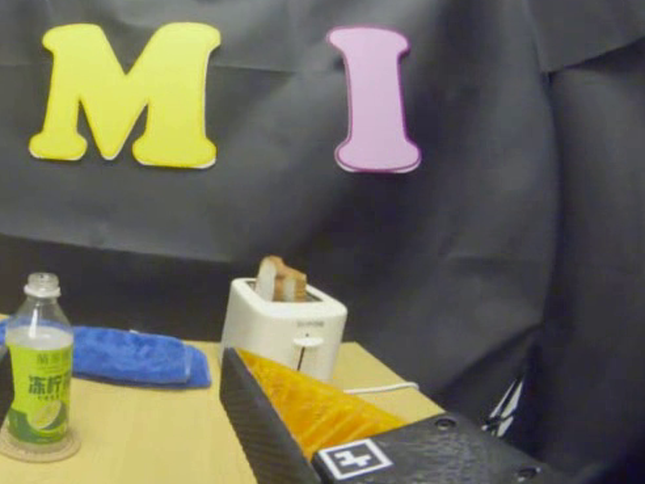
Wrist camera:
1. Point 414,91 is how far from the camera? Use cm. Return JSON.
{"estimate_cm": 77.8}
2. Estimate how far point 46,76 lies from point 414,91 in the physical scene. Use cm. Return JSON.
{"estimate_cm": 74.9}
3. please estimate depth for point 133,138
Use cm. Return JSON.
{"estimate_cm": 68.5}
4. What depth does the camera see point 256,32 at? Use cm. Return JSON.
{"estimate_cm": 73.7}
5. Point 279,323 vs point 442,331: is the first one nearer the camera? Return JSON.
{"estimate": true}
